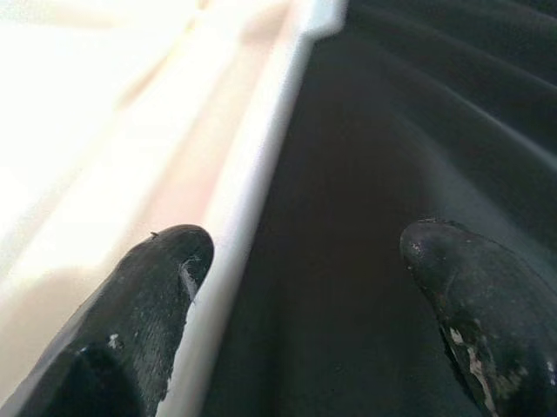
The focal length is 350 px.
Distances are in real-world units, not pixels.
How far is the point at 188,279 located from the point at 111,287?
0.02m

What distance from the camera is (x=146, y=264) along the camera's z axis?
72 mm

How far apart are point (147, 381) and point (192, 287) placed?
0.03 metres

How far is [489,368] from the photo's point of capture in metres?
0.06

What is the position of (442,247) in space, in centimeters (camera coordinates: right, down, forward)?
(3.7, 1.0, 8.0)

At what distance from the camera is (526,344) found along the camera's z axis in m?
0.06

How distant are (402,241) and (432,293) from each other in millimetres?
19

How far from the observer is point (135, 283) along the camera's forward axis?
0.07 metres

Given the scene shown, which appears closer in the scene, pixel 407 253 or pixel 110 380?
pixel 110 380

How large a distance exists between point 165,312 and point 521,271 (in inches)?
2.74

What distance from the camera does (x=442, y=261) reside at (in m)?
0.08

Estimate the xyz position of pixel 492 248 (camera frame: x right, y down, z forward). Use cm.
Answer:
(4.5, 0.9, 7.4)

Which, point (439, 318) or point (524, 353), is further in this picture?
point (439, 318)

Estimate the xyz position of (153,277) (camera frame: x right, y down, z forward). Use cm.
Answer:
(-2.5, 1.4, 7.0)

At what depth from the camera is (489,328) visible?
2.40 inches

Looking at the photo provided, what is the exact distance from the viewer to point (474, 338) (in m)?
0.07

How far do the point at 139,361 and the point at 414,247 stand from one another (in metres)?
0.07

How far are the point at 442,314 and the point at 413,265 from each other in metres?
0.02

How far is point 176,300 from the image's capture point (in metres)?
0.07

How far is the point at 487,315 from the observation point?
0.06 meters
